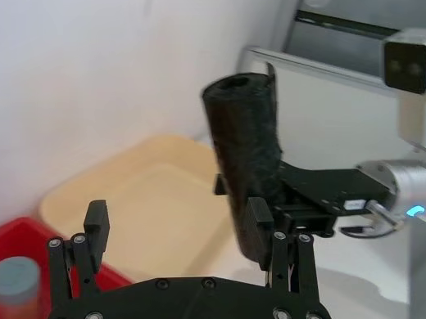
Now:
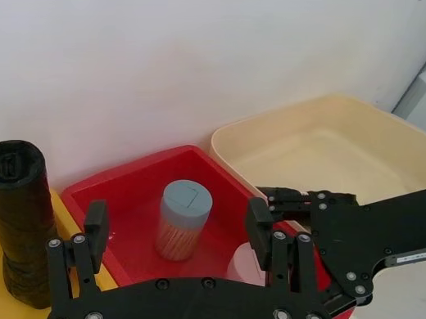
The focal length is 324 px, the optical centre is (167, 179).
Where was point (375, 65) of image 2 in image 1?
[185, 103]
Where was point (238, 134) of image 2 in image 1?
[72, 191]
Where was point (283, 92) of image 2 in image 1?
[105, 145]
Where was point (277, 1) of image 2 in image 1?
[67, 81]
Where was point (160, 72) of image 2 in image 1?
out of view
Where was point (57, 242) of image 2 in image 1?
on the gripper
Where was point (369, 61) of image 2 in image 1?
[178, 102]
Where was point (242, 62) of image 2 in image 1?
[52, 134]
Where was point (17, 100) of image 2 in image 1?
out of view
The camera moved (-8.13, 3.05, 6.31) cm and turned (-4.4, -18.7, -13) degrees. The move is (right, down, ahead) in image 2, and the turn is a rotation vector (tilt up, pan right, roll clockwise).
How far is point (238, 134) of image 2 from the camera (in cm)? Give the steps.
Match in image 1: (72, 191)
Lens distortion: small
Corrected for the turn = (72, 191) rotated by (4.4, 18.7, 13) degrees = (182, 157)
Disparity in x = 182 - 238 = -56 px
Pixels from centre = 182 - 167 = 15 px
Depth = (focal length × move right - pixels from centre × move ahead) / disparity = (324 × (-8.13) - 15 × 6.31) / (-56) = (-2634.12 - 94.65) / (-56) = -2728.77 / (-56) = 48.7 cm
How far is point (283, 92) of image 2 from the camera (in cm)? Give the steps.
Match in image 1: (105, 145)
Lens distortion: small
Corrected for the turn = (105, 145) rotated by (4.4, 18.7, 13) degrees = (223, 119)
Disparity in x = 223 - 283 = -60 px
Pixels from centre = 223 - 167 = 56 px
Depth = (focal length × move right - pixels from centre × move ahead) / disparity = (324 × (-8.13) - 56 × 6.31) / (-60) = (-2634.12 - 353.36) / (-60) = -2987.48 / (-60) = 49.8 cm
